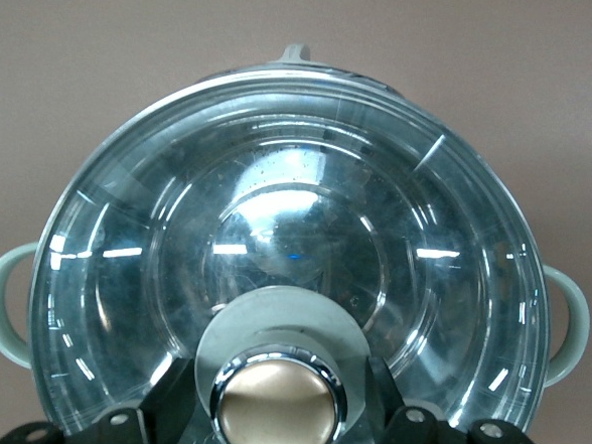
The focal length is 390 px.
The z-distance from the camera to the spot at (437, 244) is 19.5 cm.
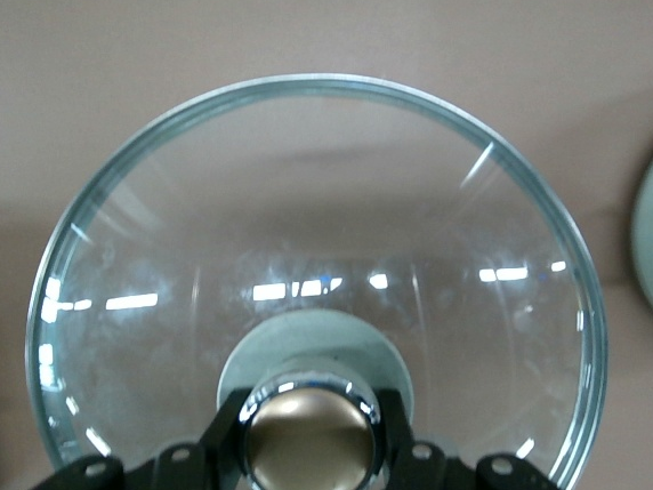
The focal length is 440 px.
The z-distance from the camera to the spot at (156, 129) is 17.8 cm.
